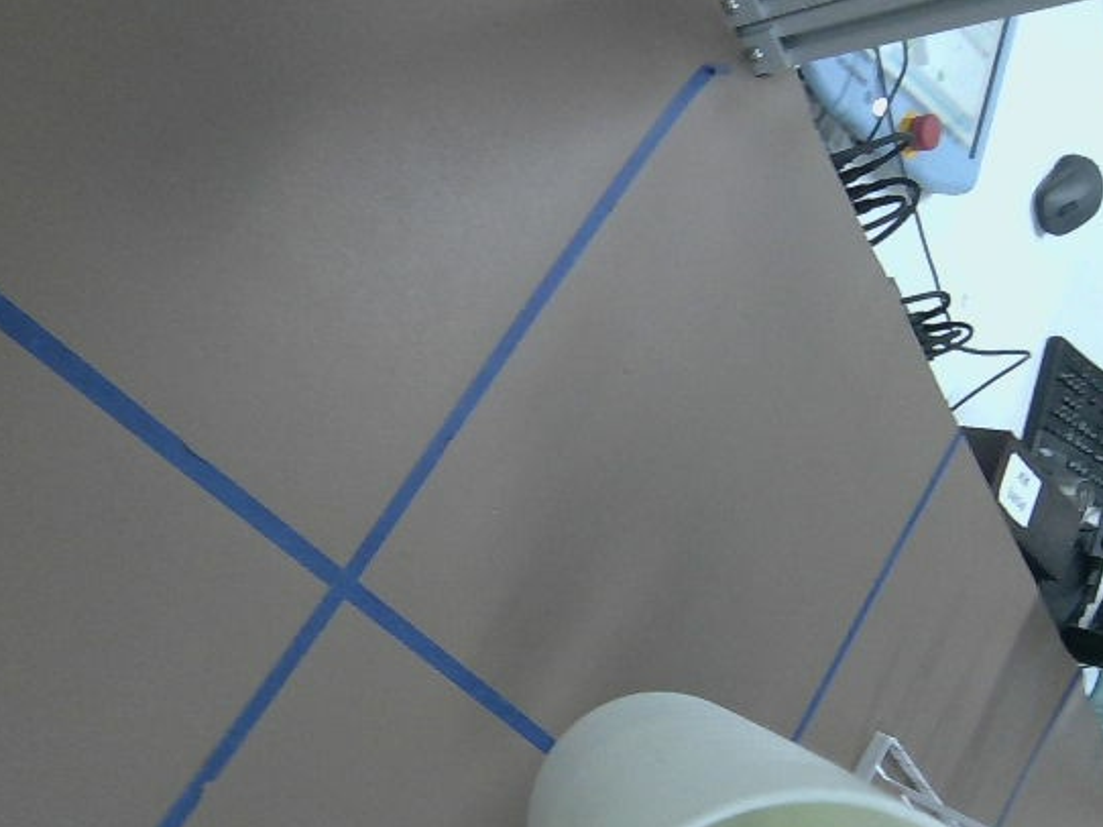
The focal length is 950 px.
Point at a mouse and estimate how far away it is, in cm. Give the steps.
Location: (1067, 198)
Edges: (1042, 229), (1093, 165)
Span in pixels = √((1093 - 1042)² + (229 - 165)²) = 82 px
Real span ≈ 8.9 cm
Depth = focal length · real span / span in pixels = 950 · 8.9 / 82 = 103.1 cm
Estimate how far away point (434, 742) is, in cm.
47.7
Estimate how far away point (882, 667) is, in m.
0.742
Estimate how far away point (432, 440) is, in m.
0.450
